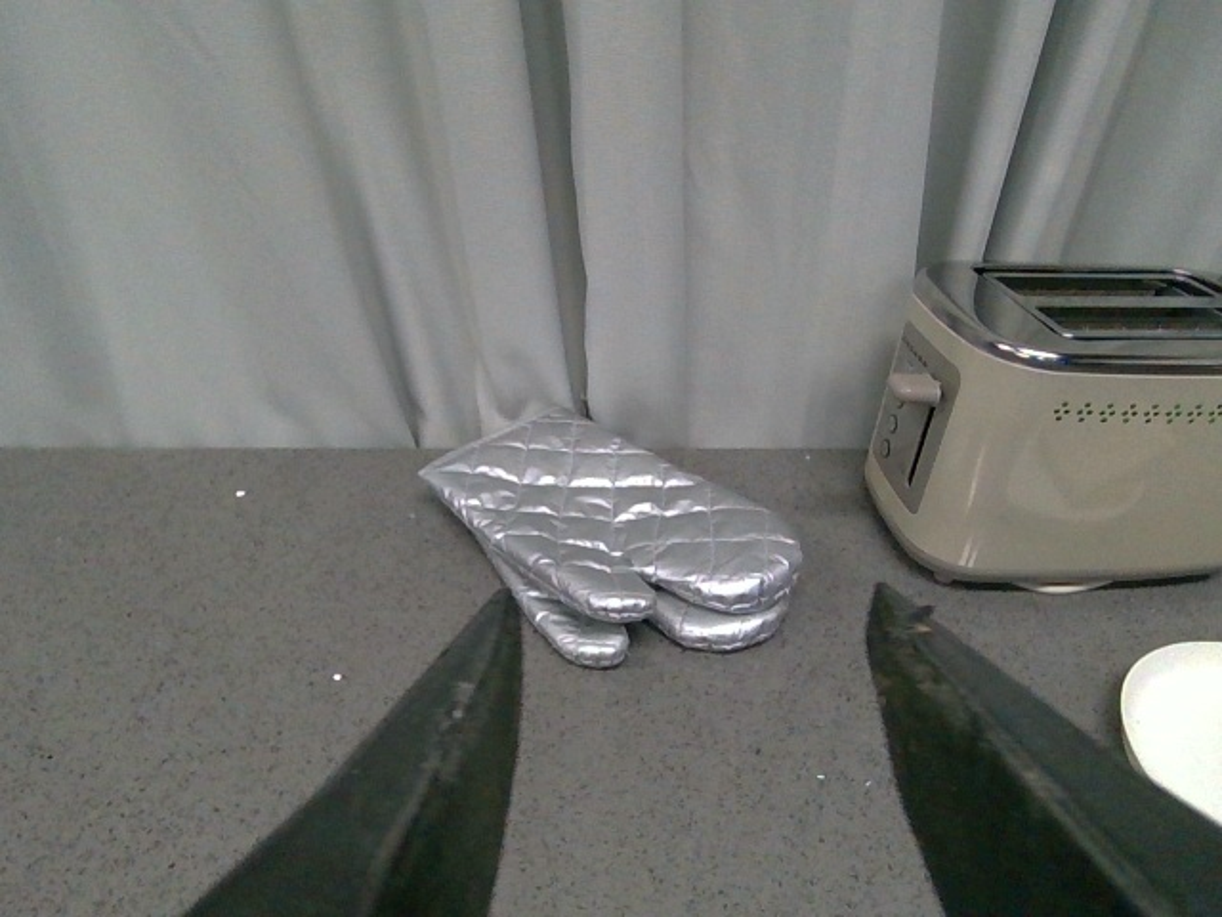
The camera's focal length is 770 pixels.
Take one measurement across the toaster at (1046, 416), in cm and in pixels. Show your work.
True size ~ 23.6 cm
Edge pixels: (1041, 589), (1051, 266)
Apparent size = sqrt((1051 - 1041)**2 + (589 - 266)**2) = 323 px
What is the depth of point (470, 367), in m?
0.656
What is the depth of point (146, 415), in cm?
65.4
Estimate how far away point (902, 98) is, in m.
0.526
